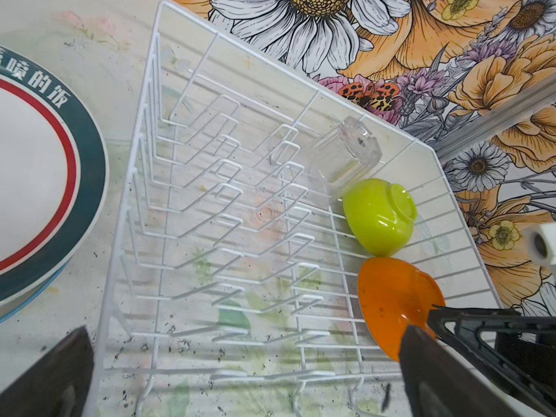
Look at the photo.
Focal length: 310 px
Facing the same way as the lens, would the lime-green bowl at (378,204) be off to your left or right? Answer: Right
After the wrist spins the camera 180 degrees about its viewing axis, where does the lime-green bowl at (378,204) appear, left or right? Answer: Left
